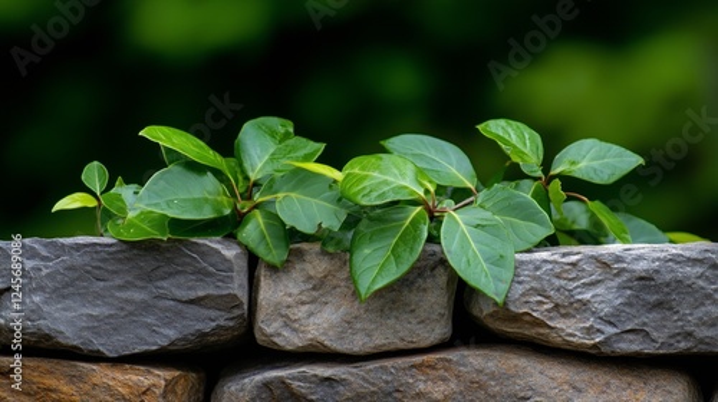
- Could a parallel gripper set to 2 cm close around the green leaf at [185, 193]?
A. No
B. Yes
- A
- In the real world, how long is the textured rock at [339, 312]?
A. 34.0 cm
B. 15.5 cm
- B
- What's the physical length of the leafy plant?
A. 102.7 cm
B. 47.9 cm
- B
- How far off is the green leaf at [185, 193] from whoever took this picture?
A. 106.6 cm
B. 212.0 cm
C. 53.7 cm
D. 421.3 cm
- A
